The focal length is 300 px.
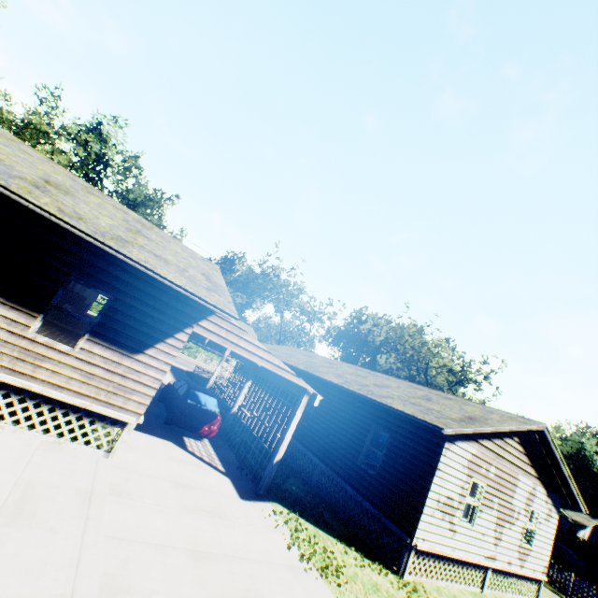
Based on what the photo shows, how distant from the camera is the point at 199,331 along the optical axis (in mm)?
8531

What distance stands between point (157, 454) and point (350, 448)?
302 inches

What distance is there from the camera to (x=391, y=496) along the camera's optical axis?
10.4 meters

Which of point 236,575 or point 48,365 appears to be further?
point 48,365

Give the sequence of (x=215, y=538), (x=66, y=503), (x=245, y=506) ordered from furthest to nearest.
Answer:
(x=245, y=506), (x=215, y=538), (x=66, y=503)

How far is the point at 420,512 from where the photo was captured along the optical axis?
9.44m

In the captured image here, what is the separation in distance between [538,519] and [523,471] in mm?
2891

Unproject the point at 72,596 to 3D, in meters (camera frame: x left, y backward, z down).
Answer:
(2.97, -3.92, 3.91)

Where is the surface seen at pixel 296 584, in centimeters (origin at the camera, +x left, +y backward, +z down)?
(5, -637, 608)

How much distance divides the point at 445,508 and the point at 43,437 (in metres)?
11.8

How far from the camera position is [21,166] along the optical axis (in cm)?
750

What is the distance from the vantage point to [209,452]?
1123 cm

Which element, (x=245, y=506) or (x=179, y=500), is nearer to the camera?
(x=179, y=500)

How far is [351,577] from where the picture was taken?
7.70 meters

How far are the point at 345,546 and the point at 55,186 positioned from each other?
1315cm

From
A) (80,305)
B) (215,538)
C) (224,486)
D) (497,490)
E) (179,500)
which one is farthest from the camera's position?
(80,305)

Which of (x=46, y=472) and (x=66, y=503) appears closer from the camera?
(x=66, y=503)

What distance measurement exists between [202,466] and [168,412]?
3.42 metres

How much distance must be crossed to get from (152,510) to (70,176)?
36.0 ft

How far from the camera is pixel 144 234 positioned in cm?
959

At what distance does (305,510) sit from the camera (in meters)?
10.3

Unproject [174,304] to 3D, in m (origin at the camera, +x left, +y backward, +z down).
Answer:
(3.42, -8.20, 0.14)

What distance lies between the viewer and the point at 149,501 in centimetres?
665
